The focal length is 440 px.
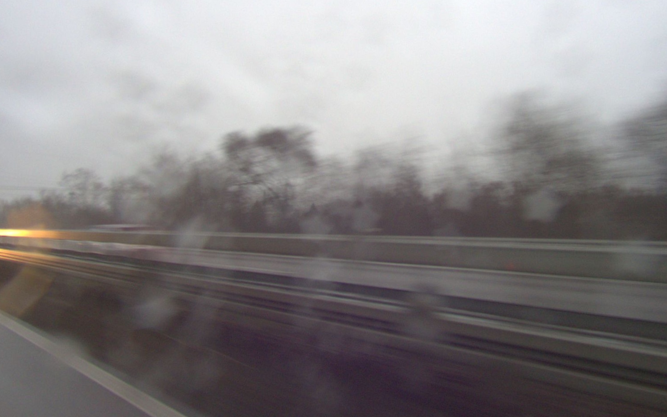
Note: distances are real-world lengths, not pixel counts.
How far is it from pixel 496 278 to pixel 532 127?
19.2m

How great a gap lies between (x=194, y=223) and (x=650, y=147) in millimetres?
31710

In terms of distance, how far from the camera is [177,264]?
1540 centimetres

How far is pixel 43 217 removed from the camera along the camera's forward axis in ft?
212

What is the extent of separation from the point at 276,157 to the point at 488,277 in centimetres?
3347

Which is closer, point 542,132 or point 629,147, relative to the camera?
point 629,147

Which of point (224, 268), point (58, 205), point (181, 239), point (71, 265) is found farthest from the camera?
point (58, 205)

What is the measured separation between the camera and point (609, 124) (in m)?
20.4

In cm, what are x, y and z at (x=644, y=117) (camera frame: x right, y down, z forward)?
(1165, -330, 1633)

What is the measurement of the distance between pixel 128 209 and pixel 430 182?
34531 mm

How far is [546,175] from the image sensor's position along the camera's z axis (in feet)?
74.5

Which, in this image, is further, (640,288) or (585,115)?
(585,115)

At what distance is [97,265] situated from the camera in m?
8.62

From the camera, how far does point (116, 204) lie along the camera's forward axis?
4821cm

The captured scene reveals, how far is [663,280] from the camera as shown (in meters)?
2.44

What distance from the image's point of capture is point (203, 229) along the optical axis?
35769 millimetres

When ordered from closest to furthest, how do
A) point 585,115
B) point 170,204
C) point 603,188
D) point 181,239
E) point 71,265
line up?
point 71,265 → point 181,239 → point 603,188 → point 585,115 → point 170,204

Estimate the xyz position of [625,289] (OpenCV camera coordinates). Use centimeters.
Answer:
(171, 46, 255)

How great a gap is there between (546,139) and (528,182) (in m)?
2.90

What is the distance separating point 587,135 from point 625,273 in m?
18.4

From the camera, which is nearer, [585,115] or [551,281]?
[551,281]

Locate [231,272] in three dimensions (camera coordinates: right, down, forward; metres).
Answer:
(-3.06, 1.87, 13.47)

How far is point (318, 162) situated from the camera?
36095 millimetres
